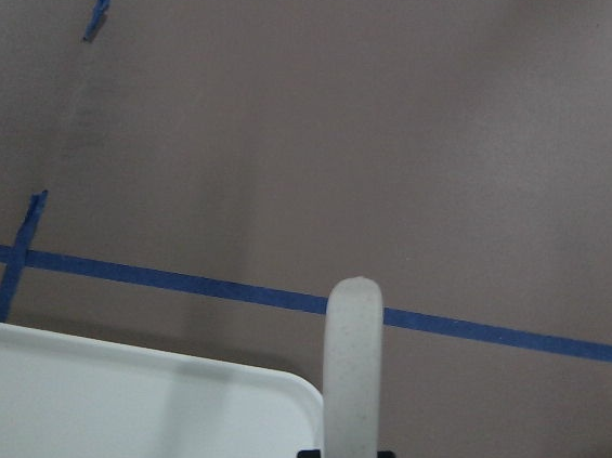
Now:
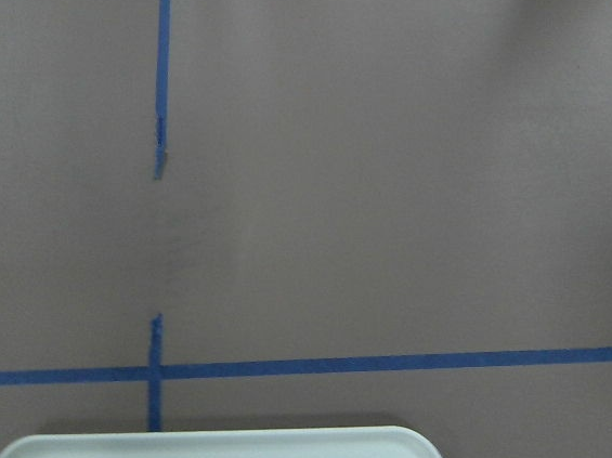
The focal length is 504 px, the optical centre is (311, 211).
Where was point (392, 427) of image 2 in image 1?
[288, 374]
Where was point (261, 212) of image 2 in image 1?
[197, 105]
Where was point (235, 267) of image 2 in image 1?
[149, 158]
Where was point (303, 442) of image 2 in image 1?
[176, 372]
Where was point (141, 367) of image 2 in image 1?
[3, 246]
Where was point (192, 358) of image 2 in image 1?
[69, 248]
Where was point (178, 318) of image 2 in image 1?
[65, 199]
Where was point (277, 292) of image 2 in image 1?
[192, 197]
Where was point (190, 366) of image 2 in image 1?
[64, 257]
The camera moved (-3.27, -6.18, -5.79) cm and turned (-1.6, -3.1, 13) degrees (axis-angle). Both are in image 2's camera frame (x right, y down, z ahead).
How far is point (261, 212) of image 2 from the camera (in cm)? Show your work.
In image 1: (197, 105)
Lens distortion: small
With the camera's turn undone = (197, 105) rotated by (1.6, 3.1, -13) degrees = (202, 117)
Disparity in y = 117 - 212 = -95 px
Pixels from centre = 117 - 211 = -94 px
Depth = (focal length · move down - pixels from centre · move ahead) / disparity = (504 · (-6.18) - (-94) · (-5.79)) / (-95) = (-3114.72 - 544.26) / (-95) = -3658.98 / (-95) = 38.5 cm
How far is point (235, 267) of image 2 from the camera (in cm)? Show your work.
In image 1: (149, 158)
Lens distortion: small
With the camera's turn undone = (149, 158) rotated by (1.6, 3.1, -13) degrees = (169, 179)
Disparity in y = 179 - 267 = -88 px
Pixels from centre = 179 - 211 = -32 px
Depth = (focal length · move down - pixels from centre · move ahead) / disparity = (504 · (-6.18) - (-32) · (-5.79)) / (-88) = (-3114.72 - 185.28) / (-88) = -3300 / (-88) = 37.5 cm
